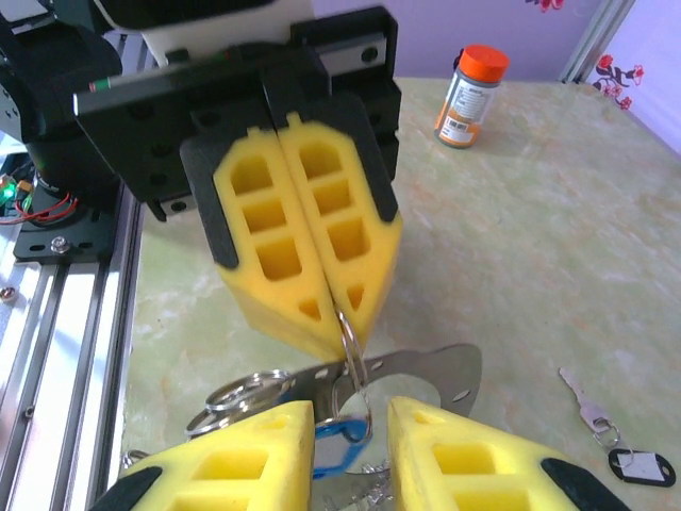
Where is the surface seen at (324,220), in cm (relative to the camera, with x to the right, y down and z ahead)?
(-0.5, -0.9, 11.1)

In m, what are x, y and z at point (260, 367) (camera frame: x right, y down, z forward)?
(-0.061, 0.081, 0.302)

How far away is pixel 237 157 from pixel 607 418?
0.341 m

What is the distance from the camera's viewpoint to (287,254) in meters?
0.112

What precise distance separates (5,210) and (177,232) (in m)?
0.145

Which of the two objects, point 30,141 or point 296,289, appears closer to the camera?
point 296,289

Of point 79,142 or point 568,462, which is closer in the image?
point 568,462

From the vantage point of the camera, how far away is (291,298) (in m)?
0.106

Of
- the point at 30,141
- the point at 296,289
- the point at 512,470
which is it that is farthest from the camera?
the point at 30,141

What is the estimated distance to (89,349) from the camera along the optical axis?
0.294 metres

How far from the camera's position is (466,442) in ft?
0.233

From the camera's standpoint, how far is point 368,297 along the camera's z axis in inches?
4.29

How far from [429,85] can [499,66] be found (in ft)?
0.627

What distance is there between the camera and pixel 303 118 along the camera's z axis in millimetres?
118

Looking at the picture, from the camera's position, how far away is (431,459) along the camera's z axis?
66 mm

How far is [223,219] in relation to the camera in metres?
0.108

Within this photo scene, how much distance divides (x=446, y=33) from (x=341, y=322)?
716 millimetres
